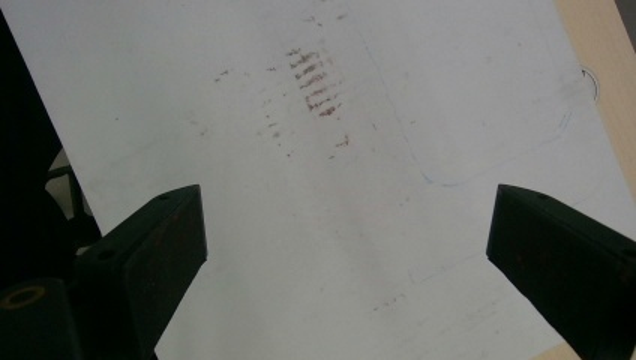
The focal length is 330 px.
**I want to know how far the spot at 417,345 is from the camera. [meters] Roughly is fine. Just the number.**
0.32

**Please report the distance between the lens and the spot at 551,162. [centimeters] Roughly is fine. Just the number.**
33

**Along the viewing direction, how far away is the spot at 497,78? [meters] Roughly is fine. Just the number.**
0.33

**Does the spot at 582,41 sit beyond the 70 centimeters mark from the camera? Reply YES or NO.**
NO

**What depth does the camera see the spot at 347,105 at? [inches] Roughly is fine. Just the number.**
13

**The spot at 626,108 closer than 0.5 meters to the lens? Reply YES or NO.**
YES

